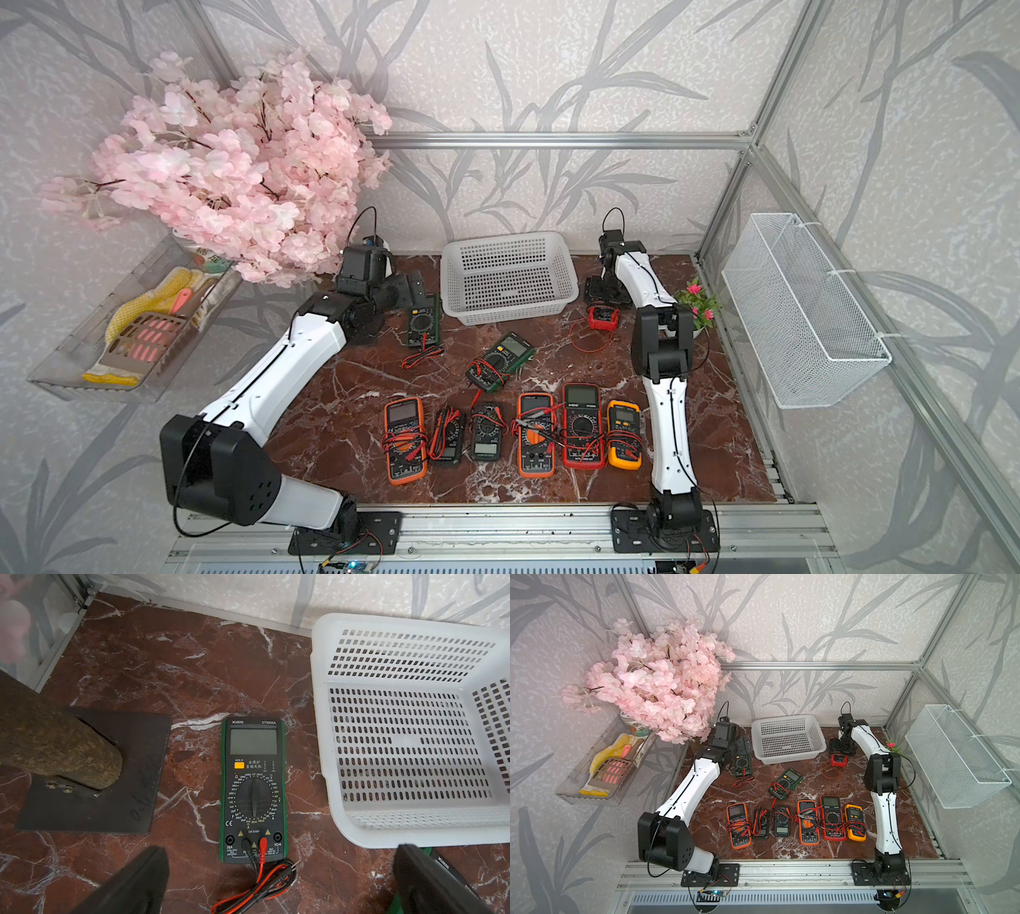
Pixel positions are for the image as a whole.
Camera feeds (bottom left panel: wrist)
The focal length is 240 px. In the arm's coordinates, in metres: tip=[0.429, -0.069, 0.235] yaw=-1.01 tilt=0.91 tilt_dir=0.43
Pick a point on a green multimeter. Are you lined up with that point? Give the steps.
Green multimeter: pixel (253, 791)
Going straight down, the gripper lands at: (251, 846)
Offset right in the image ~ 0.001 m
Offset up in the image ~ 0.057 m
Image right, in the arm's axes = (cos(yaw), sin(yaw)) = (cos(-1.01), sin(-1.01)) = (0.532, -0.847)
Image up, in the arm's axes = (-sin(yaw), cos(yaw)) = (0.847, 0.532)
Move = offset right * image right + offset up * image up = 0.001 * (0.532, -0.847) + 0.057 * (0.847, 0.532) = (0.049, 0.029) m
Goal = tip + move = (0.429, -0.069) + (0.049, 0.029) = (0.478, -0.040) m
Distance to move = sqrt(0.049**2 + 0.029**2) = 0.057 m
Lined up (within 0.02 m)? 0.057 >= 0.02, so no
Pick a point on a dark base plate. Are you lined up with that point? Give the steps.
Dark base plate: pixel (139, 771)
Going straight down, the gripper lands at: (251, 846)
Offset right in the image ~ -0.145 m
Offset up in the image ~ 0.081 m
Image right, in the arm's axes = (cos(yaw), sin(yaw)) = (cos(-1.01), sin(-1.01)) = (0.532, -0.847)
Image up, in the arm's axes = (-sin(yaw), cos(yaw)) = (0.847, 0.532)
Move = offset right * image right + offset up * image up = -0.145 * (0.532, -0.847) + 0.081 * (0.847, 0.532) = (-0.009, 0.166) m
Goal = tip + move = (0.429, -0.069) + (-0.009, 0.166) = (0.420, 0.097) m
Distance to move = sqrt((-0.009)**2 + 0.166**2) = 0.166 m
Lined up (within 0.02 m)? 0.166 >= 0.02, so no
